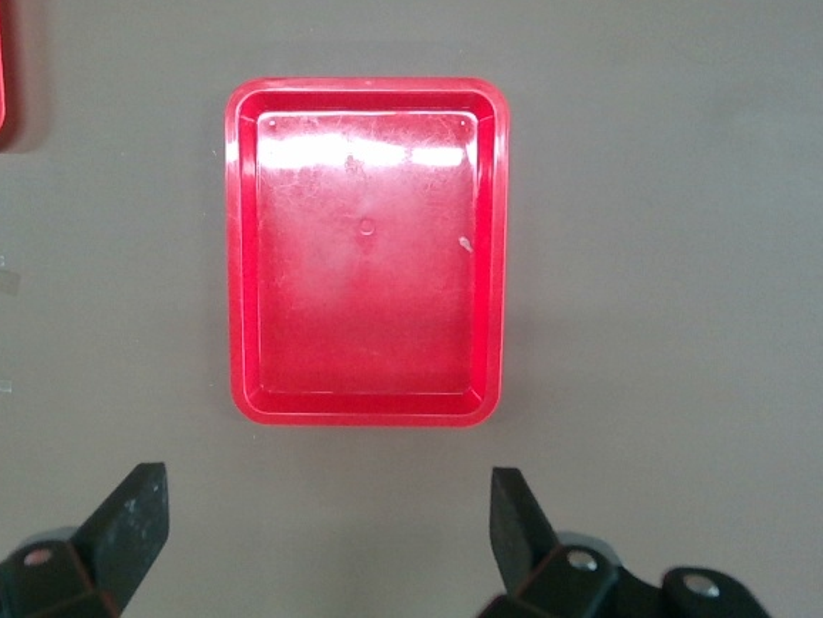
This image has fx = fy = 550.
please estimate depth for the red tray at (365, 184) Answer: 54.5 centimeters
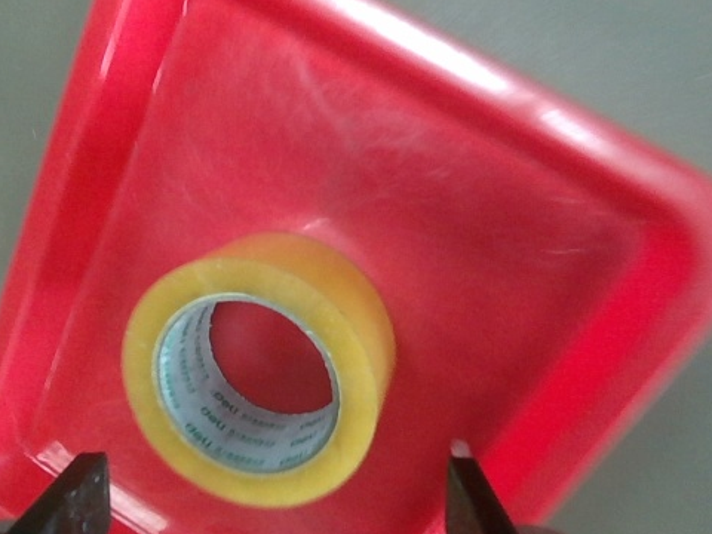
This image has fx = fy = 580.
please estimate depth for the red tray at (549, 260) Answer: 23.7 centimeters
